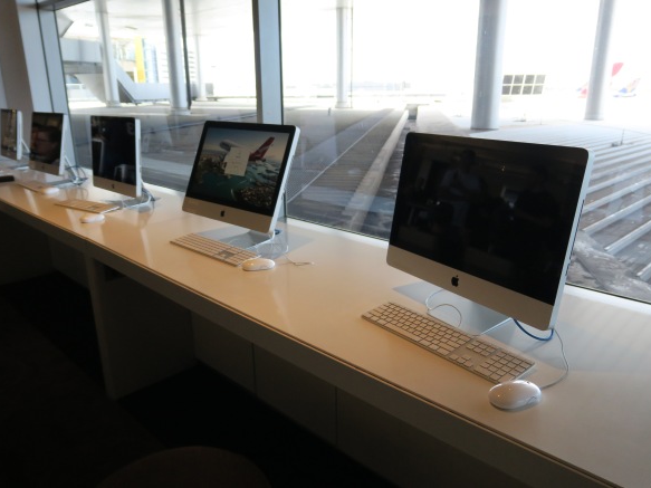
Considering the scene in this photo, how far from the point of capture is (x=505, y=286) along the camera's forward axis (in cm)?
115

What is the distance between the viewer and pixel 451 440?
91 cm

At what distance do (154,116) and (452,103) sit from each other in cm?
289

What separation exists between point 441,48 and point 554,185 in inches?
51.7

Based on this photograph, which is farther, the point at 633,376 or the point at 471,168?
the point at 471,168

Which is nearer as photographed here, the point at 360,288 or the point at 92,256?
the point at 360,288

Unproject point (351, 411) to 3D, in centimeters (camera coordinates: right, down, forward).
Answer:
(10, 63, 181)

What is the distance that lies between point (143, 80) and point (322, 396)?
12.2 ft

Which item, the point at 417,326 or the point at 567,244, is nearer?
the point at 567,244

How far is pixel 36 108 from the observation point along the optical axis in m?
4.14

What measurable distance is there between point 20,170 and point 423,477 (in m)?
3.79

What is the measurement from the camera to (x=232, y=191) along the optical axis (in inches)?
74.6

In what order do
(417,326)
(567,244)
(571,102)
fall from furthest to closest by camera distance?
(571,102)
(417,326)
(567,244)

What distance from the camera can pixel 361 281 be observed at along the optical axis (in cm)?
155

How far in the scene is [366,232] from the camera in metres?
2.20

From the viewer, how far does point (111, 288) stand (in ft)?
6.93

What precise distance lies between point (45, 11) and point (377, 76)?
3.22m

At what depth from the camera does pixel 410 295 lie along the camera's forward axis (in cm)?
143

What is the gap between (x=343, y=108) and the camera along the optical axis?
3.13m

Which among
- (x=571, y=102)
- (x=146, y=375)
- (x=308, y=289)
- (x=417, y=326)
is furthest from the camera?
(x=146, y=375)

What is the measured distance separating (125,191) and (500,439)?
2136 millimetres

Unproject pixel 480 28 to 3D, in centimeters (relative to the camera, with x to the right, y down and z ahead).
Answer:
(61, -85, 191)

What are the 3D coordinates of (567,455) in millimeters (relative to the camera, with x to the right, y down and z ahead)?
(395, 345, 794)
